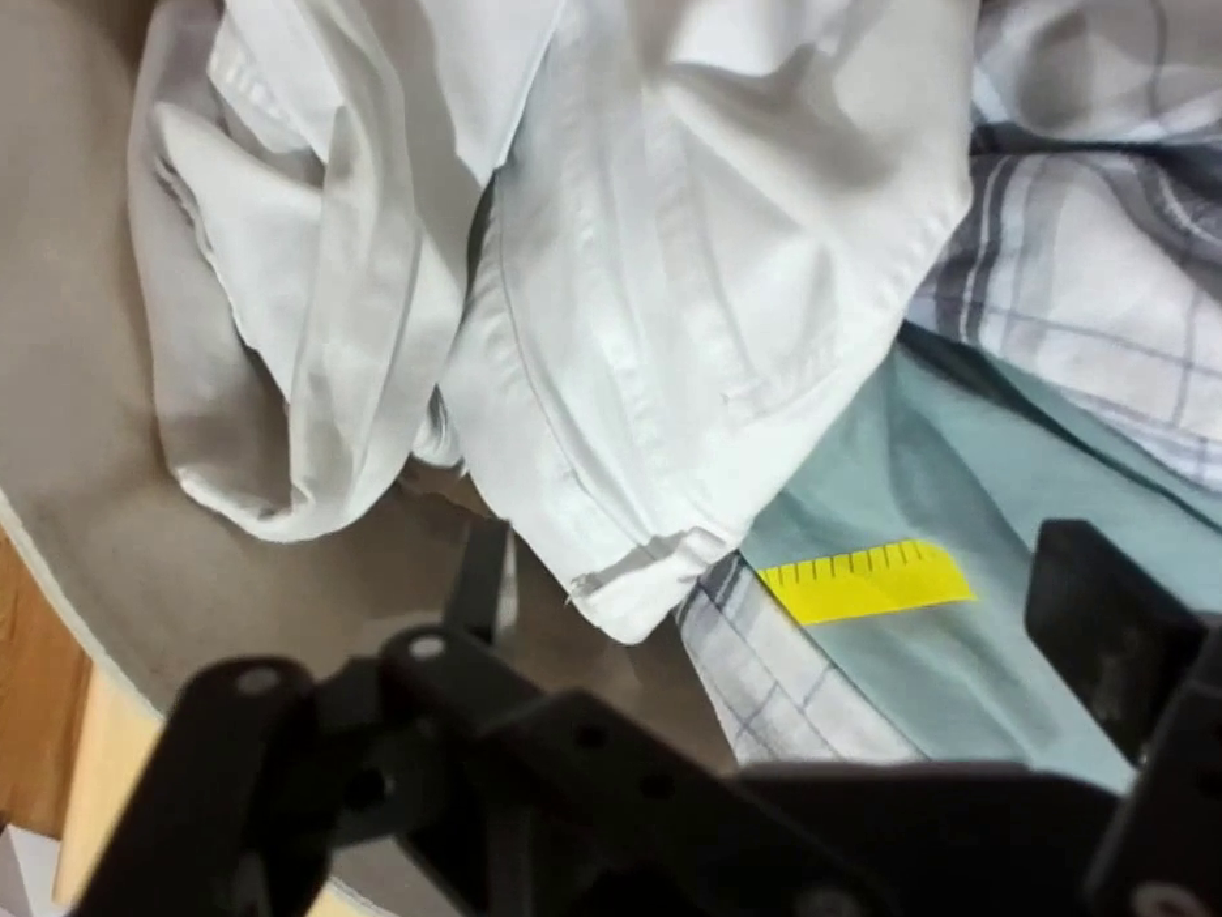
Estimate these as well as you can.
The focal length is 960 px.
To swap the white short located at (671,276) and the yellow strip located at (867,581), which way should someone at the camera slide the white short located at (671,276), left or right?
=> Right.
Excluding the object nearer the right edge of the view, which one remains, the yellow strip located at (867,581) or the white short located at (671,276)?
=> The white short.
From the middle of the image, which direction, left or right, should a sideways sweep go so that it meets the blue-green cloth located at (965,464) on its way to the border?
=> Right.
